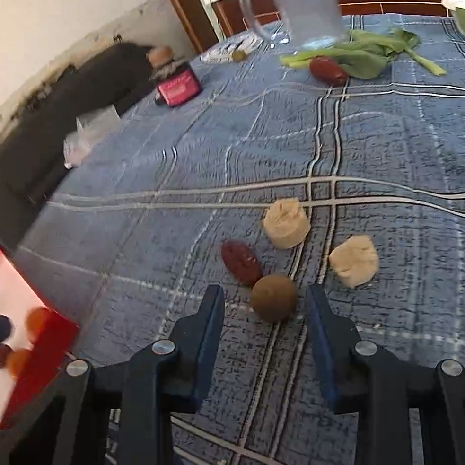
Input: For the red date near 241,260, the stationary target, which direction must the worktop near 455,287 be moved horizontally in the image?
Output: left
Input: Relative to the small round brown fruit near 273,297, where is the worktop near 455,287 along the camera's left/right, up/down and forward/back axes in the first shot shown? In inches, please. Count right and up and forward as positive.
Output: [3.3, 0.1, -0.7]
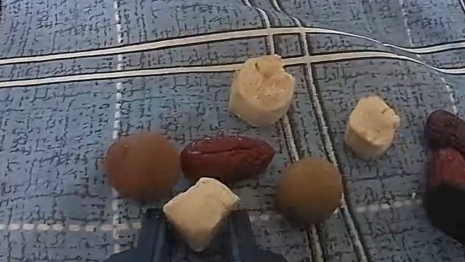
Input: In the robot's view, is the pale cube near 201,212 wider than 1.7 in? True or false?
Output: false
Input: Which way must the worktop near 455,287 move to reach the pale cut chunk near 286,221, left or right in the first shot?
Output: left
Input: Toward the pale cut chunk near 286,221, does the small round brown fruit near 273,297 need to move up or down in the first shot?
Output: up
